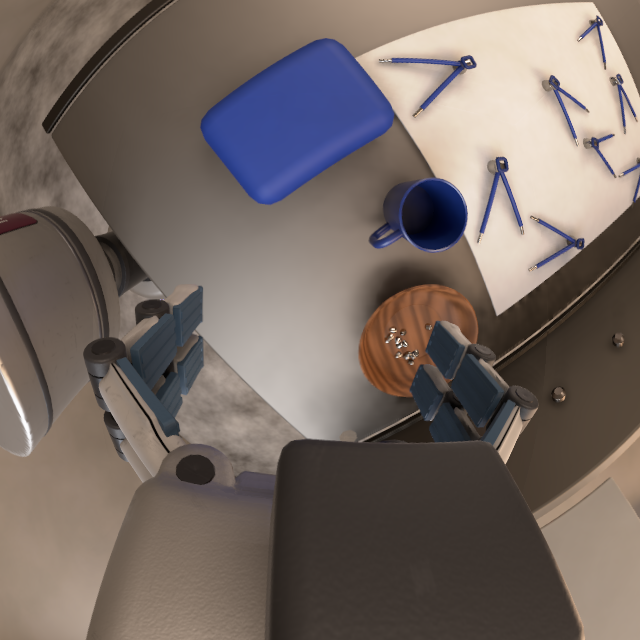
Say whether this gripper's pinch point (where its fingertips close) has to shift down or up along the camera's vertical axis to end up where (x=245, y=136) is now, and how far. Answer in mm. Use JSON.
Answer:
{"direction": "up", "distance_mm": 226}

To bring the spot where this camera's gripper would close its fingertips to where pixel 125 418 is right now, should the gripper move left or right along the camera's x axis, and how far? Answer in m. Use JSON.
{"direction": "left", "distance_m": 0.047}

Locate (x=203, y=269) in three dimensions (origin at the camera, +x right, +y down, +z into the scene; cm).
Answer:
(-17.7, -7.7, 41.0)

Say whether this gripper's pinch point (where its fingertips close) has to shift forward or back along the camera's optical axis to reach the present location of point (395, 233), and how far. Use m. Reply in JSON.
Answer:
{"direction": "forward", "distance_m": 0.168}

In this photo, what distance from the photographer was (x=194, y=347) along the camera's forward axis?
0.437 ft

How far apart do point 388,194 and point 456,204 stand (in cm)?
9.4

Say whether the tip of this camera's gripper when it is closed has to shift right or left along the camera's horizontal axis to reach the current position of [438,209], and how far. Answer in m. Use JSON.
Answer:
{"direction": "right", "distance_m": 0.168}

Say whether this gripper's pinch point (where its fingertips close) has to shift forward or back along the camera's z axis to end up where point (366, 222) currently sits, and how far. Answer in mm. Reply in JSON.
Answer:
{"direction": "forward", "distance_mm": 241}

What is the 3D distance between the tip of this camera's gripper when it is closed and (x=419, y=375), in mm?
61

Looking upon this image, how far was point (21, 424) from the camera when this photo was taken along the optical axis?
19.4cm

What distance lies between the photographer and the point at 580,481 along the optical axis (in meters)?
0.245

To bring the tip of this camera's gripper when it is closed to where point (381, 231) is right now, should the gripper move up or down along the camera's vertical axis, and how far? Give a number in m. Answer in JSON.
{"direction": "up", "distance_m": 0.131}

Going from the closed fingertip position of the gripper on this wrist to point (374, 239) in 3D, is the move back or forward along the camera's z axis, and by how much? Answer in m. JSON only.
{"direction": "forward", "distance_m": 0.193}

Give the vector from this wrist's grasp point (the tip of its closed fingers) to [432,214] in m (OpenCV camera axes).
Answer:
(0.165, -0.166, 0.230)

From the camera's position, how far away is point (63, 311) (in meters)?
0.271

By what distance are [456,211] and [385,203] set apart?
0.316 ft

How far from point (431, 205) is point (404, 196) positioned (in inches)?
4.54

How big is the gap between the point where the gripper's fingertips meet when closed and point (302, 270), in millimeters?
283

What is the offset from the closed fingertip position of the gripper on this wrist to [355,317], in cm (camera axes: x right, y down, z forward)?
(5.8, -1.7, 30.4)

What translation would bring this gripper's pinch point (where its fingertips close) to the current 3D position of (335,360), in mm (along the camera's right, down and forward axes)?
(28, 56, 338)
